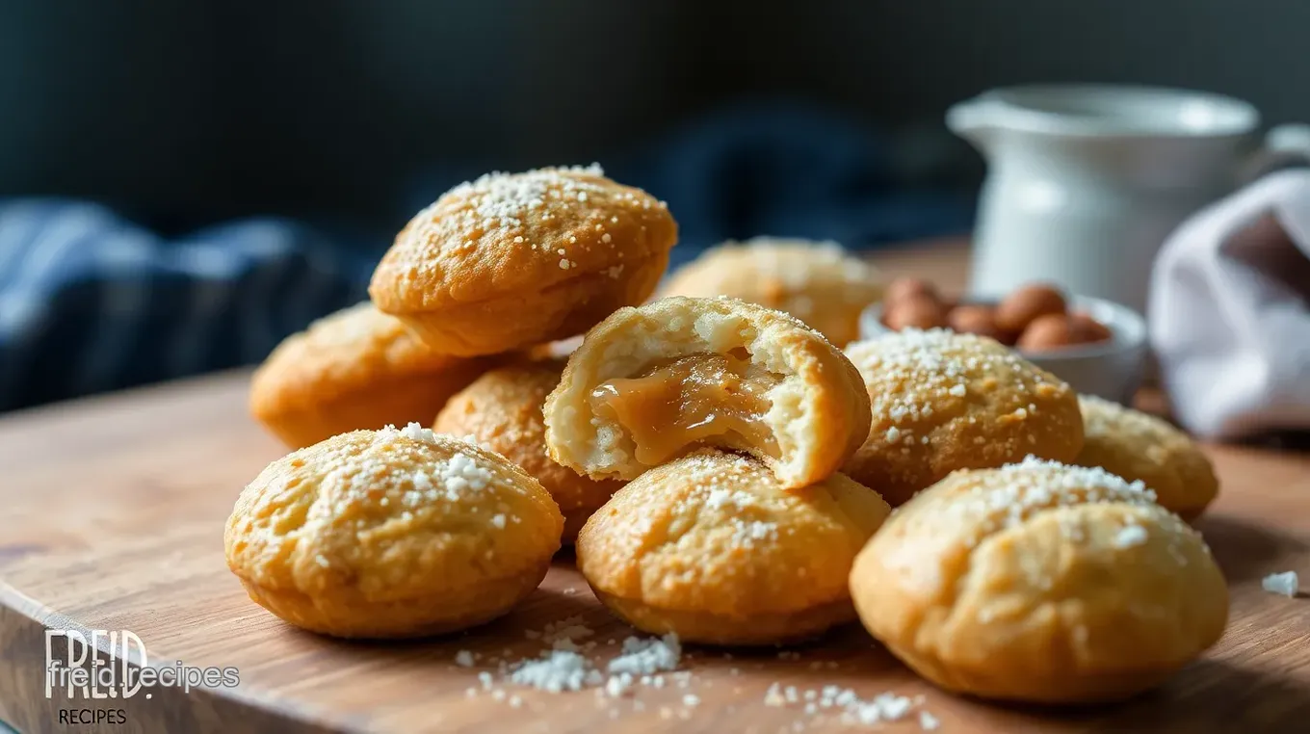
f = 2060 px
- physical length of the golden fried pastry @ (1039, 586): 6.4 cm
- true-size winner the sticky caramel filling @ (691, 404) vs the small white bowl: the small white bowl
- farther one between the sticky caramel filling @ (691, 404) and the small white bowl: the small white bowl
- the golden fried pastry @ (1039, 586) depth (from camera): 34.5 cm
